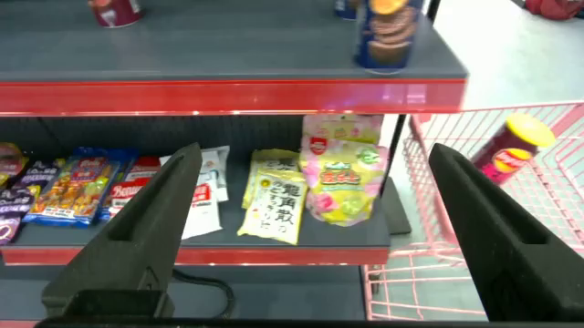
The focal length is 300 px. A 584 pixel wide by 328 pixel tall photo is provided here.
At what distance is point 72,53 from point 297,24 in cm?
31.8

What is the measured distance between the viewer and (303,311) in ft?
3.079

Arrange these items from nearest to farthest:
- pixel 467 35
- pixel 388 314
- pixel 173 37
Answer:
pixel 173 37 < pixel 388 314 < pixel 467 35

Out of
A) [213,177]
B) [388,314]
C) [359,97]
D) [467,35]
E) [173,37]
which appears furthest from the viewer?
[467,35]

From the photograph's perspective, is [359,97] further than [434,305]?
No

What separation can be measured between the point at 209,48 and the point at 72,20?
28.8cm

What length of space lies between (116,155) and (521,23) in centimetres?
335.5

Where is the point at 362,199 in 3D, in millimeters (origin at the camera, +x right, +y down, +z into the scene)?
(152, 73, 631)

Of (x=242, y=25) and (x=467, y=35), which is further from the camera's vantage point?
(x=467, y=35)

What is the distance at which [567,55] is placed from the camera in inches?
91.24

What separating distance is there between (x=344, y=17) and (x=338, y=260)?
490 mm

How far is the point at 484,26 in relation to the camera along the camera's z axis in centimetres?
262.4

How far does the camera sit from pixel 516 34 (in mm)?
2521

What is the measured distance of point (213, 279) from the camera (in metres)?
0.995

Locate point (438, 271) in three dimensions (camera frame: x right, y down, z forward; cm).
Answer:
(54.5, 39.4, 109.8)

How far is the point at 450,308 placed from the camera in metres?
1.009

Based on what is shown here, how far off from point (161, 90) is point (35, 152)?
771 millimetres

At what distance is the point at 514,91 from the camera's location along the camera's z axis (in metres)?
2.025

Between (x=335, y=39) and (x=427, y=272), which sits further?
(x=427, y=272)

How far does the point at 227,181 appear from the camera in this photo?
2.531ft

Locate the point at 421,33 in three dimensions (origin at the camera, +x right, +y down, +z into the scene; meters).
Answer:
(0.181, -0.183, 0.412)

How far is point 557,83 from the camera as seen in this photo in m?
2.086

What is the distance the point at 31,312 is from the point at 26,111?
0.915 m
